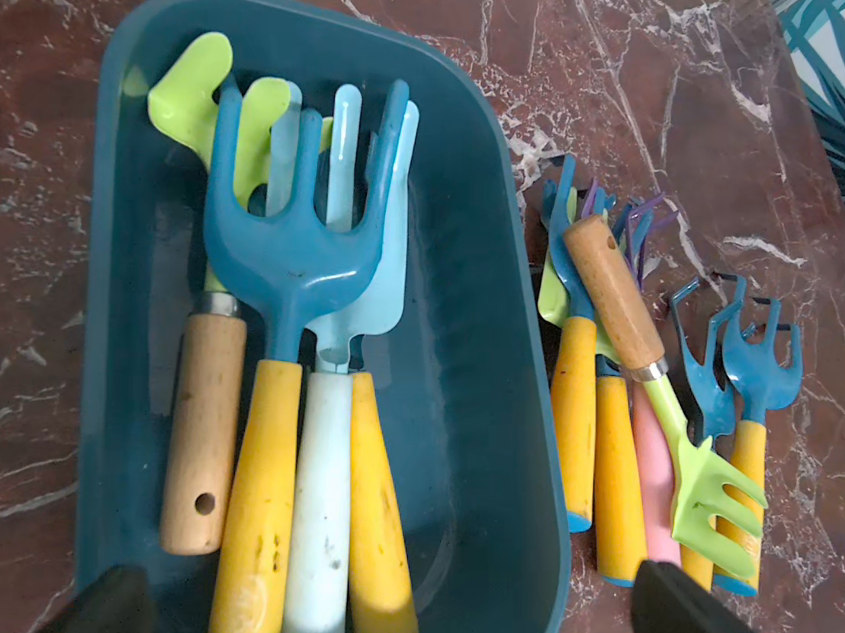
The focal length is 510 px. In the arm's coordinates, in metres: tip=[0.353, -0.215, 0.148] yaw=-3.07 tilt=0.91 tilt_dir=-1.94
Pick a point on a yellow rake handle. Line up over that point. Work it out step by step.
Yellow rake handle: at (252, 520)
Spot straight below the gripper: (255, 538)
Offset right in the image ≈ -0.001 m
Offset up in the image ≈ 0.005 m
Image right, in the arm's axes = (cos(yaw), sin(yaw)) = (cos(-3.07), sin(-3.07)) = (-0.997, -0.072)
Image up, in the arm's axes = (-sin(yaw), cos(yaw)) = (0.072, -0.997)
Move = offset right · image right + offset up · image up = -0.001 · (-0.997, -0.072) + 0.005 · (0.072, -0.997) = (0.001, -0.005) m
Goal = tip + move = (0.353, -0.215) + (0.001, -0.005) = (0.354, -0.220) m
Length of the move = √(0.001² + (-0.005)²) = 0.005 m
Lined up before moving (within 0.02 m)? 0.005 < 0.02, so yes
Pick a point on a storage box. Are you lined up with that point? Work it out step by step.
Storage box: at (458, 433)
Spot straight below the gripper: (255, 538)
Offset right in the image ≈ 0.102 m
Offset up in the image ≈ 0.038 m
Image right, in the arm's axes = (cos(yaw), sin(yaw)) = (cos(-3.07), sin(-3.07)) = (-0.997, -0.072)
Image up, in the arm's axes = (-sin(yaw), cos(yaw)) = (0.072, -0.997)
Move = offset right · image right + offset up · image up = 0.102 · (-0.997, -0.072) + 0.038 · (0.072, -0.997) = (-0.099, -0.045) m
Goal = tip + move = (0.353, -0.215) + (-0.099, -0.045) = (0.254, -0.260) m
Length of the move = √((-0.099)² + (-0.045)²) = 0.109 m
Lined up (within 0.02 m)? 0.109 ≥ 0.02, so no
